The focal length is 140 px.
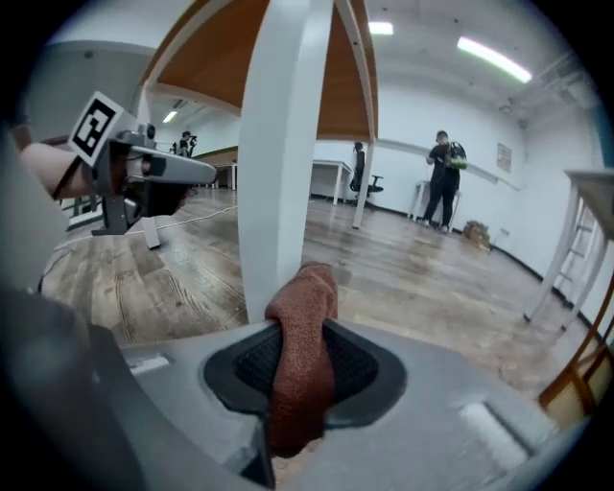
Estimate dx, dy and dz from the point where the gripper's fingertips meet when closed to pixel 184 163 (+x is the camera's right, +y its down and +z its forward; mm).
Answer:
(-123, -140, 5)

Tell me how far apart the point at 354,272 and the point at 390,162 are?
3035mm

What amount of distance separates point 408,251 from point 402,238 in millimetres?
333

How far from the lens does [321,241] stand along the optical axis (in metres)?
0.778

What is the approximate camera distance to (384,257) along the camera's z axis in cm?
68.9

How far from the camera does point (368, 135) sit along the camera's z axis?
85.5 cm

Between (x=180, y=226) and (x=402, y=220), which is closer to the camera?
(x=180, y=226)

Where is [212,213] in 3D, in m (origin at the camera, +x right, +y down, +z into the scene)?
(-0.810, -0.279, 1.067)

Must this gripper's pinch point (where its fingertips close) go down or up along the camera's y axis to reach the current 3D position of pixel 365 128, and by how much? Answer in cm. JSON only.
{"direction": "up", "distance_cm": 83.5}

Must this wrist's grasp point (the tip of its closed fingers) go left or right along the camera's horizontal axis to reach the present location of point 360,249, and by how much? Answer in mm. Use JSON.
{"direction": "right", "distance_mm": 276}

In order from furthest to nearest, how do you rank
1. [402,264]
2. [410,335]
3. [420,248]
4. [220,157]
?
1. [220,157]
2. [420,248]
3. [402,264]
4. [410,335]

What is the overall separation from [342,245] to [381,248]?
245 millimetres

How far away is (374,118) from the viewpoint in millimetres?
616

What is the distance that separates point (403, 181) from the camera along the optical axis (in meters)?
2.486

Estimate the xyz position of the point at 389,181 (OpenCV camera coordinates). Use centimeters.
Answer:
(166.1, -133.7, 260.6)

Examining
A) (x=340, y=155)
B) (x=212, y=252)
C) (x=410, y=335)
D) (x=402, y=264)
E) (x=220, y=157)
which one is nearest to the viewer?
(x=410, y=335)

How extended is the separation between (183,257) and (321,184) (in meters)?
3.265

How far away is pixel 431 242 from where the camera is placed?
1.129 metres

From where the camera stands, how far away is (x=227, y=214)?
1.080 m

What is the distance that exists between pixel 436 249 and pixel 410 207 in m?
2.135

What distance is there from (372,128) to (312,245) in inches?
30.24

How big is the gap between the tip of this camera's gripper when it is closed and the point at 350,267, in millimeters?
485

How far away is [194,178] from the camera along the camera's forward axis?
127mm

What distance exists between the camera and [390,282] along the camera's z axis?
1.597ft

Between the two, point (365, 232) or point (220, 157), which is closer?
point (365, 232)

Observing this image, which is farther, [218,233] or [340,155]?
[340,155]

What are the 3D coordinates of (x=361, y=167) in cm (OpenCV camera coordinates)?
(90.9, -138.8, 226.5)
